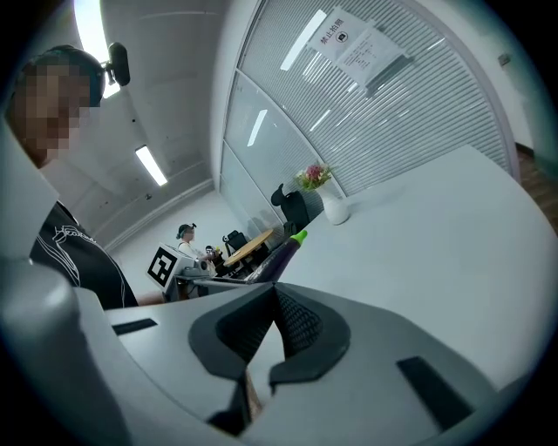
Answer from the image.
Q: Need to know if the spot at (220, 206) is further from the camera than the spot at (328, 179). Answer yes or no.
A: yes
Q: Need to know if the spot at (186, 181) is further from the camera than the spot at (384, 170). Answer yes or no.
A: yes
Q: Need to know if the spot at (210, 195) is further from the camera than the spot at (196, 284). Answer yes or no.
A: yes
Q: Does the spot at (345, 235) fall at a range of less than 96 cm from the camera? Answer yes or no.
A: yes
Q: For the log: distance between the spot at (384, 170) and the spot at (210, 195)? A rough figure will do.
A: ~439 cm
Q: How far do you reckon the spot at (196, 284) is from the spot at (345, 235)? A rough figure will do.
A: ~50 cm
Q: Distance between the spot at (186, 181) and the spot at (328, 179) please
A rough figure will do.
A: ~459 cm
